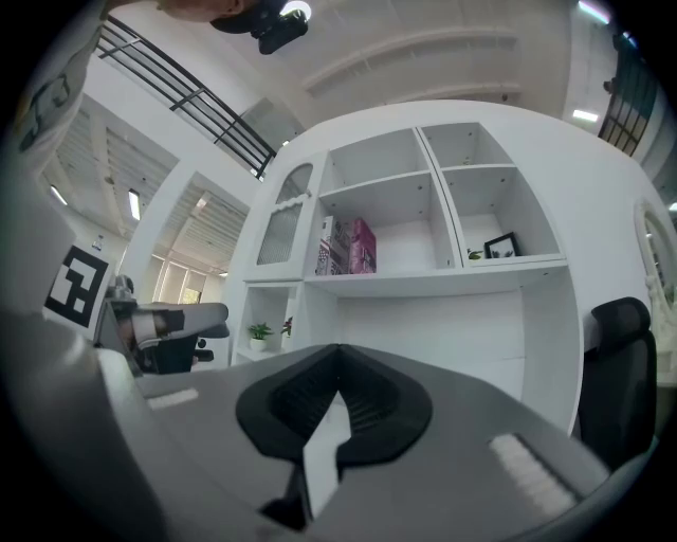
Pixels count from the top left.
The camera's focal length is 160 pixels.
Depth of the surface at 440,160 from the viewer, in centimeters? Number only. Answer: 59.1
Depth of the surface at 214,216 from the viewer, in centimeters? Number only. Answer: 207.1
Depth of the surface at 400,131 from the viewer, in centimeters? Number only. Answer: 52.6
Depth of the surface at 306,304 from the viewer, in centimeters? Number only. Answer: 44.6
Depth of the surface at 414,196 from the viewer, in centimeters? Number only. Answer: 49.6
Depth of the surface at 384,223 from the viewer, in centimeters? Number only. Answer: 65.8
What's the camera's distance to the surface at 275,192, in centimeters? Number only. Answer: 70.0
